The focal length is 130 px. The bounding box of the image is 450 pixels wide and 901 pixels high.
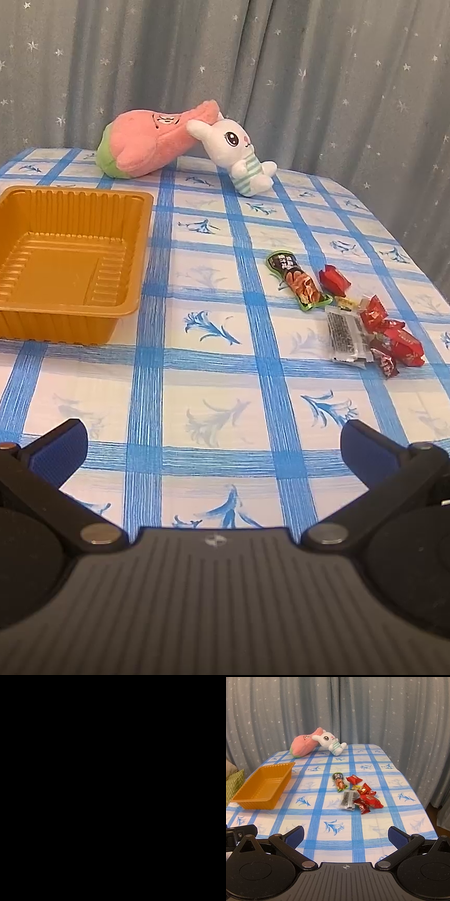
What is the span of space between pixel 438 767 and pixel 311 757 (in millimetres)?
1125

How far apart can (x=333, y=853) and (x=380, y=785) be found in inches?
12.45

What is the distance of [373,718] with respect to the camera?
0.847 m

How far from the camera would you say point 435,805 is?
1258 mm

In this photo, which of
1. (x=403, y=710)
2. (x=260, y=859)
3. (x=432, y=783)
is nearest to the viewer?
(x=260, y=859)

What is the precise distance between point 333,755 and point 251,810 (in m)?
0.545

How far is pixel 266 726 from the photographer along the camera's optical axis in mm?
863

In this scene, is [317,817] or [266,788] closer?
[317,817]

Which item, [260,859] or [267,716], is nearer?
[260,859]

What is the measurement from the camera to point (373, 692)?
28.55 inches

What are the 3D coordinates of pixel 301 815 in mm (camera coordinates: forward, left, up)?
(384, 113, -82)

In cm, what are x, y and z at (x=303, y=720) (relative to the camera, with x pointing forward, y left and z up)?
(89.1, 28.1, 54.2)

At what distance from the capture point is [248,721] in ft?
2.614

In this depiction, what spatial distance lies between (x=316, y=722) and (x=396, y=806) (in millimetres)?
901

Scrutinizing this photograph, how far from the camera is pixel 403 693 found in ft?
2.157

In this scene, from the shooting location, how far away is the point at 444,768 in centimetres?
99.6

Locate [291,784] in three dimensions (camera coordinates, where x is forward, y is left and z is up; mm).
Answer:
(538, 203, 22)

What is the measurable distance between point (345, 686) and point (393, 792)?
0.801 metres

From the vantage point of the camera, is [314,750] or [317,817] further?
[314,750]

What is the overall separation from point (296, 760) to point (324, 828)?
552mm

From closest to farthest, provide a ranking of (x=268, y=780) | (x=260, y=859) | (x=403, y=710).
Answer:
(x=260, y=859)
(x=268, y=780)
(x=403, y=710)

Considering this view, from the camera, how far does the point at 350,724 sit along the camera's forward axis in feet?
2.795

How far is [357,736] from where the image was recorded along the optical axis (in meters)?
0.895
